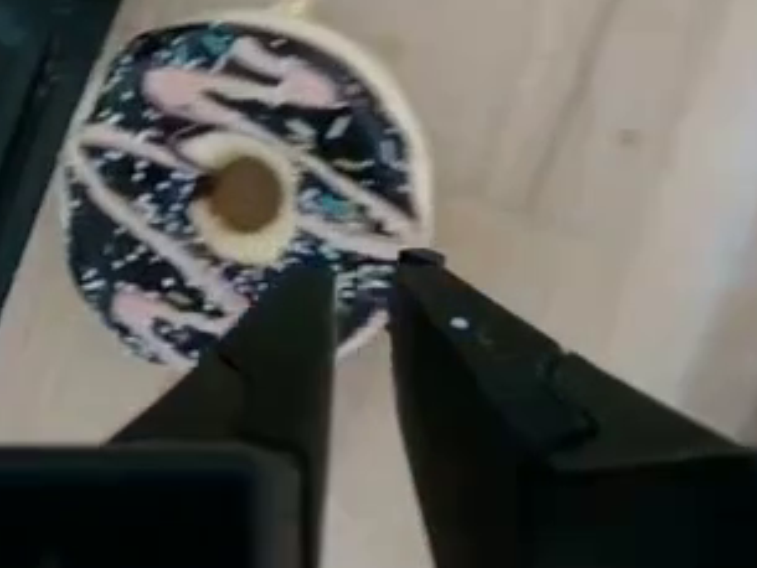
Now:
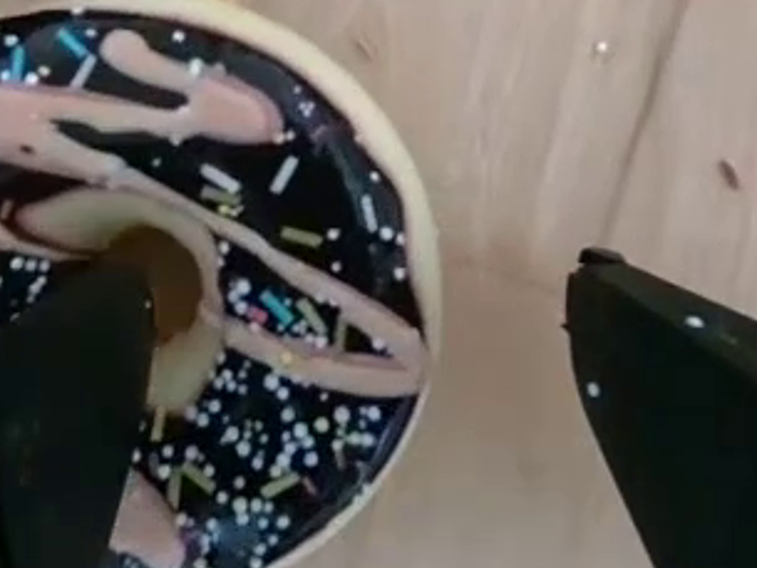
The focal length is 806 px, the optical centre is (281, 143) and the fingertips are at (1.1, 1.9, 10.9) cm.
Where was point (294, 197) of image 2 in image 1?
[344, 141]
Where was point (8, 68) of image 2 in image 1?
[175, 57]
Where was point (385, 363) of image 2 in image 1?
[393, 240]
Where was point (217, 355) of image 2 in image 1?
[292, 233]
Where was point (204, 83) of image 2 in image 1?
[293, 70]
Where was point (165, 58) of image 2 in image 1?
[270, 55]
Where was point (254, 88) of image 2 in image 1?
[323, 74]
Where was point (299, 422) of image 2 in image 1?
[341, 272]
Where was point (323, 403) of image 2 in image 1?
[358, 262]
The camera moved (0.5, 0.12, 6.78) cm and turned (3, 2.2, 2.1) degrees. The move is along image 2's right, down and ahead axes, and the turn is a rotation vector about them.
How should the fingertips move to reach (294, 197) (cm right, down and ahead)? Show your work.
In image 1: (344, 141)
Lens distortion: small
Without the rotation = (344, 141) rotated by (-3, -2.2, -2.1) degrees = (314, 181)
Shift in x = 314 - 294 = 20 px
Pixels from centre = 314 - 281 = 33 px
Depth = (focal length * move right - pixels from centre * move ahead) / shift = (806 * 0.5 - 33 * 6.78) / 20 = (403 - 223.74) / 20 = 179.26 / 20 = 9.0 cm
Right of the camera = (x - centre x) * depth / focal length = (294 - 281) * 9.0 / 806 = 0.1 cm
Down from the camera = (y - centre y) * depth / focal length = (197 - 143) * 9.0 / 806 = 0.6 cm
Offset = (right, down, depth) - fingertips = (0.1, 0.6, 9.0) - (1.1, 1.9, 10.9) = (-1.0, -1.3, -1.9) cm
Between the fingers? no
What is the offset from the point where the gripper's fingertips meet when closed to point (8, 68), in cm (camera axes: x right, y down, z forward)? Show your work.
In image 1: (175, 57)
Lens distortion: small
Without the rotation = (175, 57) rotated by (-3, -2.2, -2.1) degrees = (142, 104)
Shift in x = 142 - 8 = 134 px
Pixels from centre = 142 - 281 = -139 px
Depth = (focal length * move right - pixels from centre * move ahead) / shift = (806 * 0.5 - (-139) * 6.78) / 134 = (403 - (-942.42)) / 134 = 1345.42 / 134 = 10.0 cm
Right of the camera = (x - centre x) * depth / focal length = (8 - 281) * 10.0 / 806 = -3.4 cm
Down from the camera = (y - centre y) * depth / focal length = (68 - 143) * 10.0 / 806 = -0.9 cm
Offset = (right, down, depth) - fingertips = (-3.4, -0.9, 10.0) - (1.1, 1.9, 10.9) = (-4.5, -2.8, -0.9) cm
Between the fingers? no
